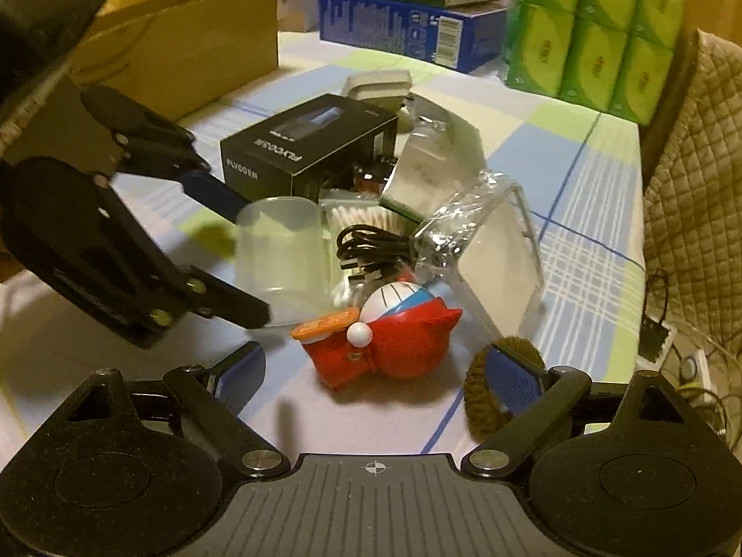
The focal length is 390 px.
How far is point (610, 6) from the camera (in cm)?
36.7
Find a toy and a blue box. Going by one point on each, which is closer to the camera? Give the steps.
Toy: at (397, 337), depth ≈ 15.8 cm
Blue box: at (460, 39), depth ≈ 48.0 cm
Compare the depths: 15.8 < 48.0
Closer: toy
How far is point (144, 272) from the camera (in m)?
0.130
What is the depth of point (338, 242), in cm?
19.3
